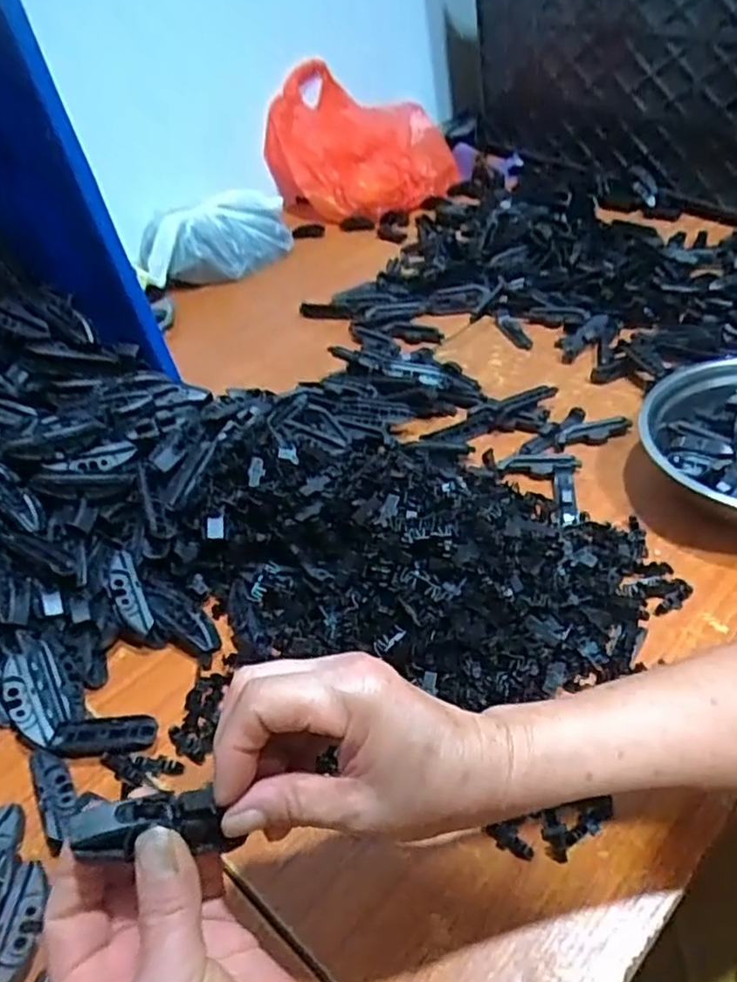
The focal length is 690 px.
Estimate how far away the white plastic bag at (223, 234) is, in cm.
96.5
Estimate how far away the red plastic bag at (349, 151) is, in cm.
109.3
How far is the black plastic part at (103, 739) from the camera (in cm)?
45.8
